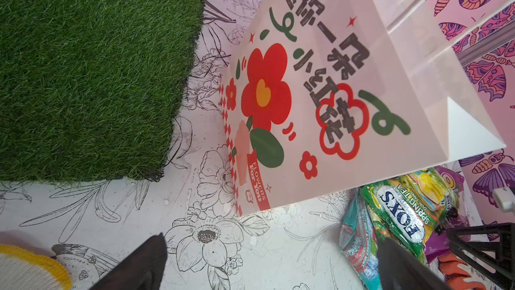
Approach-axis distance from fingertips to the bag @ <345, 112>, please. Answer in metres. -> approximately 0.08 metres
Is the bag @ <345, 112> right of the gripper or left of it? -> right
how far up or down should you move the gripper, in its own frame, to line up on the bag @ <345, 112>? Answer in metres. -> up by 0.03 metres
